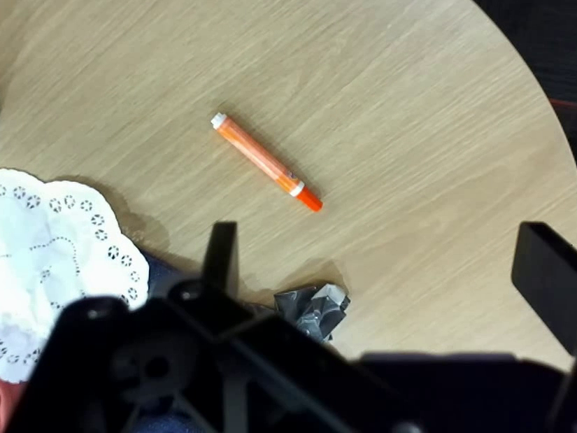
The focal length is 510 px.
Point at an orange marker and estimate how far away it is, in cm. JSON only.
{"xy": [267, 162], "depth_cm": 46.8}
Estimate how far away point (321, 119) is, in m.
0.471
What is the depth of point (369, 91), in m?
0.463
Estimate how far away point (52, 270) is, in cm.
50.0
